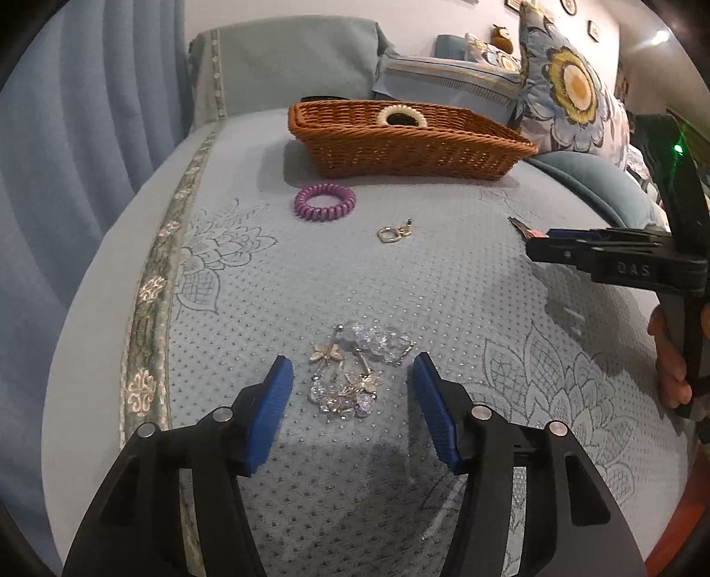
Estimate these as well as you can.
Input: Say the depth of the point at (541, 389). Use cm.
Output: ~11.2 centimetres
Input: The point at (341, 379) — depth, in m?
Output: ~0.121 metres
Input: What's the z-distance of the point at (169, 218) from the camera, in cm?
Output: ~23.1 centimetres
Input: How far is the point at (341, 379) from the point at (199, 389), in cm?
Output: ~7.2 centimetres
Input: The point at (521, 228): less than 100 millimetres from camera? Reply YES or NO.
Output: NO
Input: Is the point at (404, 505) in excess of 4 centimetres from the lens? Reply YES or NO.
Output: YES
